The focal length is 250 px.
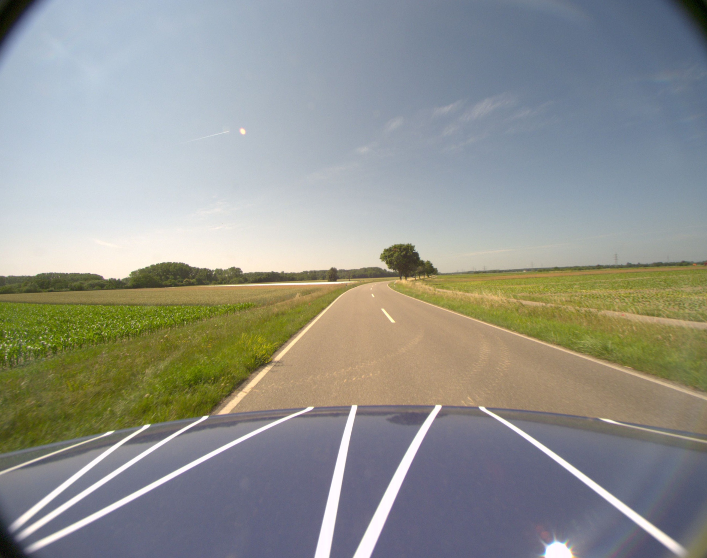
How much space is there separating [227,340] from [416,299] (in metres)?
14.3

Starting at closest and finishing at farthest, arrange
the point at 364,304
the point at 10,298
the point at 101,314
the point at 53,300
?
the point at 364,304, the point at 101,314, the point at 53,300, the point at 10,298

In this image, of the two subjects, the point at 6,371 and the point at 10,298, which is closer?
the point at 6,371

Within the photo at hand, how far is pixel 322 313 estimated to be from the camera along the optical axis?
486 inches

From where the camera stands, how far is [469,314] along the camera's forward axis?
10.00 m

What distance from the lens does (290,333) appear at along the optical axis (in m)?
6.94

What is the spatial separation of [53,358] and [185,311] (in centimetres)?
1357

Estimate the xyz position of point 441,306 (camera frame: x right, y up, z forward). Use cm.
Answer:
(459, -134, 1321)

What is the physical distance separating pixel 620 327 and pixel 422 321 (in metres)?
5.46

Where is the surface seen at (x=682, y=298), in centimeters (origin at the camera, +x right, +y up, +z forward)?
(2622, -133, 1989)

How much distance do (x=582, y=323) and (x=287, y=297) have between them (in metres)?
27.1

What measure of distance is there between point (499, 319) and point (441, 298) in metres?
8.02

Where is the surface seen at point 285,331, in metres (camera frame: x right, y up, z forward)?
(-2.18, -1.55, 7.78)

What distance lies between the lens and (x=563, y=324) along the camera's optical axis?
7.52m

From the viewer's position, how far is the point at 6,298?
57.0 metres

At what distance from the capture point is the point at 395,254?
62.9 metres

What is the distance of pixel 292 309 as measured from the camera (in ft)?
46.0

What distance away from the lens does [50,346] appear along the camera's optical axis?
8.68 meters

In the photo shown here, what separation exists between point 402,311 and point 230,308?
14.9 m

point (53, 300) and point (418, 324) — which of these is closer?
point (418, 324)

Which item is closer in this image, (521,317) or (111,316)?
(521,317)

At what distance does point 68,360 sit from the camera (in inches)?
278

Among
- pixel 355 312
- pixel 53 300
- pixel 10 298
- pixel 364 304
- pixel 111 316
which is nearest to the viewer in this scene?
pixel 355 312
